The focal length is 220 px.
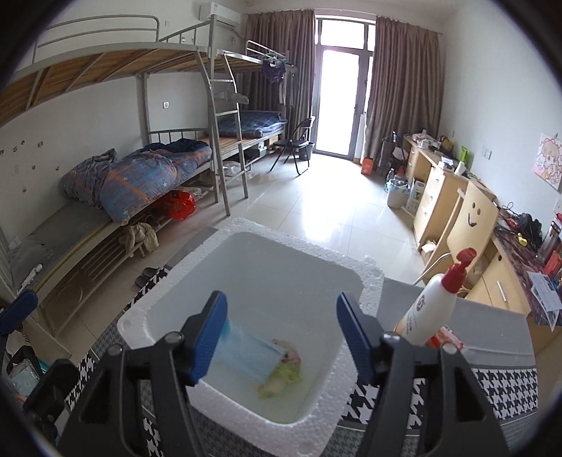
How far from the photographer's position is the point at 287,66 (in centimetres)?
236.9

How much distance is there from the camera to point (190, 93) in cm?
223.6

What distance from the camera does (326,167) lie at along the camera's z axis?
9.990ft

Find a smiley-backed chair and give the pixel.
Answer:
(471, 218)

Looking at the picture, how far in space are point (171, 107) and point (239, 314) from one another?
9.247ft

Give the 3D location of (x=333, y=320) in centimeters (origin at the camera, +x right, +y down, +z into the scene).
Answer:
(5.5, 8.7, 21.6)

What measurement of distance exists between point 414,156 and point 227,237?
8.628ft

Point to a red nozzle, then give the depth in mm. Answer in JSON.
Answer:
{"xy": [454, 278], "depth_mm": 177}

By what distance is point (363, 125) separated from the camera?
297.8 centimetres

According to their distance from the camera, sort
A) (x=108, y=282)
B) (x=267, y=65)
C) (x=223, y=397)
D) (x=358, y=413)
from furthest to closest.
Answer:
(x=267, y=65), (x=108, y=282), (x=358, y=413), (x=223, y=397)

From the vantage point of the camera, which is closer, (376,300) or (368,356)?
(368,356)

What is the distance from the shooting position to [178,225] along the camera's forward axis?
1722mm

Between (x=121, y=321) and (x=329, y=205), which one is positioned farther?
(x=329, y=205)

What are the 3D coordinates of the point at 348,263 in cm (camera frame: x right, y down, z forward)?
(6.2, 2.2, 19.3)

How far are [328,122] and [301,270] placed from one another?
366.7 cm

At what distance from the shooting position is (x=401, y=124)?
2.600 meters

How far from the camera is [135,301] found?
1.029 feet

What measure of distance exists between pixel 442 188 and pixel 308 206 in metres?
1.274

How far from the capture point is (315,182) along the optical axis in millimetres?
2592

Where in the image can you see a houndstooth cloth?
(506, 390)

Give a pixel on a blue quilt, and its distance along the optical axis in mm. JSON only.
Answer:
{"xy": [141, 176], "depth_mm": 990}

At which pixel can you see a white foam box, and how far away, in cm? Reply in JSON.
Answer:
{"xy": [355, 278], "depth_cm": 18.6}
